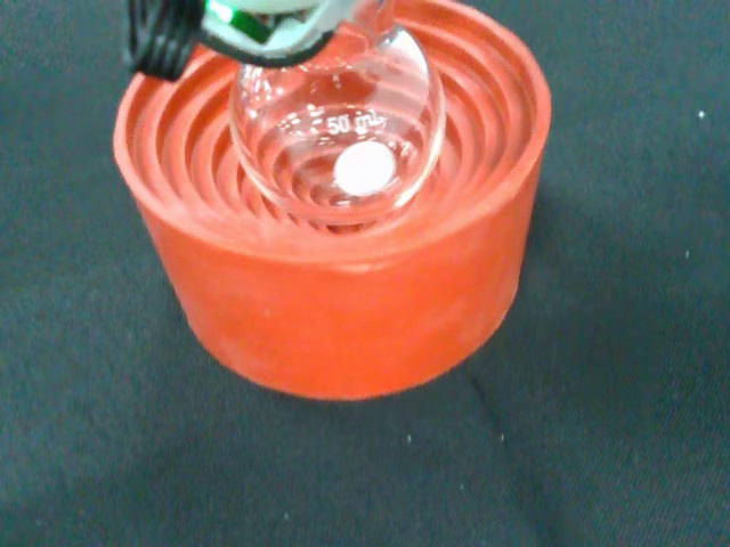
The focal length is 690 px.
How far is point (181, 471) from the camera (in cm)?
15.4
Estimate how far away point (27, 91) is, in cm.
24.6
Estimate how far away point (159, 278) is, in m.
0.189
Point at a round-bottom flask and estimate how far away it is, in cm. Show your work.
Pixel: (338, 133)
Opposite edges: (249, 177), (436, 72)
Apparent size = √((436 − 249)² + (177 − 72)²) = 214 px
Physical size ≈ 4.6 cm
Depth = focal length × physical size ÷ apparent size = 690 × 4.6 ÷ 214 = 14.8 cm
